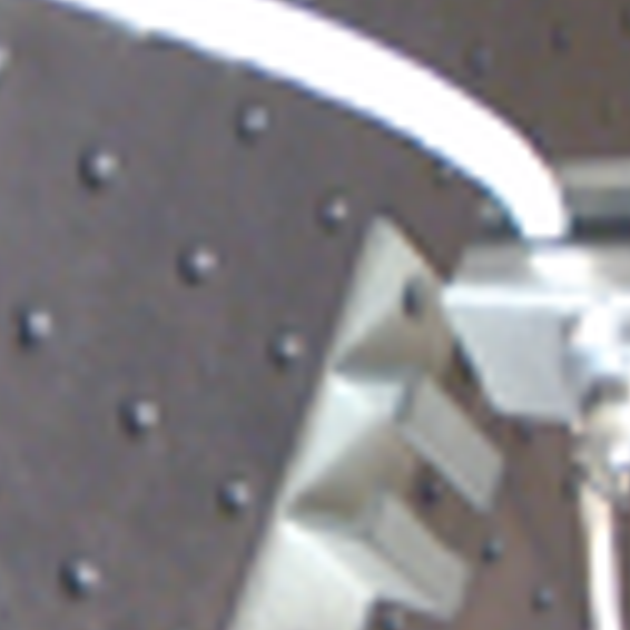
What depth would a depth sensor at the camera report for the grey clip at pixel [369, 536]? I'd say 18.6 centimetres.
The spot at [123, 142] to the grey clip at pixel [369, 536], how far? Looks like 7.0 centimetres.
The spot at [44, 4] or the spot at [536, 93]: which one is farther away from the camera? Farther: the spot at [536, 93]
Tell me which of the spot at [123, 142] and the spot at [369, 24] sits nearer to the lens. The spot at [123, 142] is in front.
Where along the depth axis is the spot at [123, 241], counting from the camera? That's 18.4 centimetres.
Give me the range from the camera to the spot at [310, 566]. Roughly 20.9 centimetres from the viewpoint.
